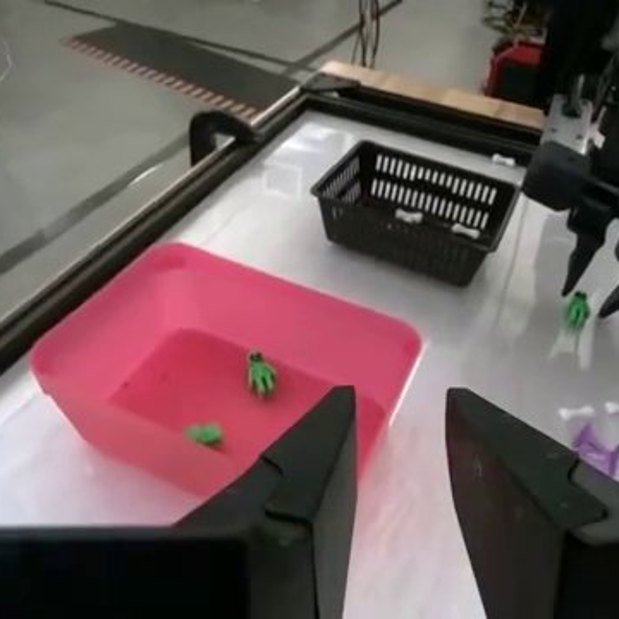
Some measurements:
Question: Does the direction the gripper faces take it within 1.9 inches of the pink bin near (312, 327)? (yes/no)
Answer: No.

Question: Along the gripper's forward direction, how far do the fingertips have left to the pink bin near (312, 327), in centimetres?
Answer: 23.5 centimetres.

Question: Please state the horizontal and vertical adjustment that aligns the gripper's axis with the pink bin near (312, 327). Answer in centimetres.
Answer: Left by 3.7 centimetres; down by 7.4 centimetres.

